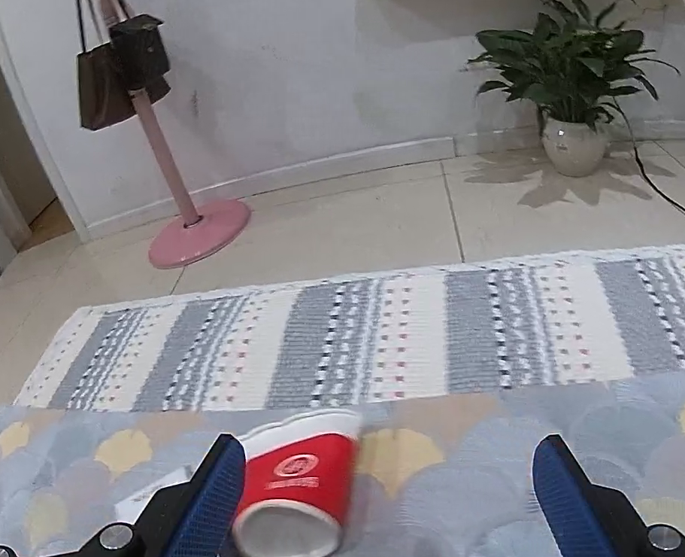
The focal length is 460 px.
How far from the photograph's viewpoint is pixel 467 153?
146.0 centimetres

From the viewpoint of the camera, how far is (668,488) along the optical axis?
0.563ft

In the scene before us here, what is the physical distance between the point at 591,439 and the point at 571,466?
155 millimetres

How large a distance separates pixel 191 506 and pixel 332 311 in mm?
283

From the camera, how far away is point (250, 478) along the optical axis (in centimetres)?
21.1

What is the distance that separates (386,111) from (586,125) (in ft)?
2.04

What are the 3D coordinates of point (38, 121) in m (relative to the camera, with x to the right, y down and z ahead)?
(-1.215, -0.647, 1.480)

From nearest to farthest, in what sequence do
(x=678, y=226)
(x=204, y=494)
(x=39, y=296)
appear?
(x=204, y=494) < (x=678, y=226) < (x=39, y=296)

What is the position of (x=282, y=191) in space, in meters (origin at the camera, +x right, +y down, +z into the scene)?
(-0.210, -0.300, 1.580)

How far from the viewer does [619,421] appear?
0.21 metres

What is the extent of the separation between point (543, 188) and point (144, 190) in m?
1.40

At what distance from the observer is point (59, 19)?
1.23 metres

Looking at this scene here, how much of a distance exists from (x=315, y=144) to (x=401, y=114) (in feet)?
0.98

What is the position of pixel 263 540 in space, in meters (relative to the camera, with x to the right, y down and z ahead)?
(-0.040, 0.121, 0.191)

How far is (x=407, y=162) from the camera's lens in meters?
1.51

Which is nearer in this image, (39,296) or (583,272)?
(583,272)

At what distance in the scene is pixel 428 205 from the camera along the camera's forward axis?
1.26 meters

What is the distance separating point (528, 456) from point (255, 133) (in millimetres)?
1462

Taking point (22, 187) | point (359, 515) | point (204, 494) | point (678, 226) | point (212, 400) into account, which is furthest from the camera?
point (22, 187)

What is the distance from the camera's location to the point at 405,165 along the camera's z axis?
1.51m

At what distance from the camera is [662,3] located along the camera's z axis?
103.0cm

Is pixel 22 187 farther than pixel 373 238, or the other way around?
pixel 22 187
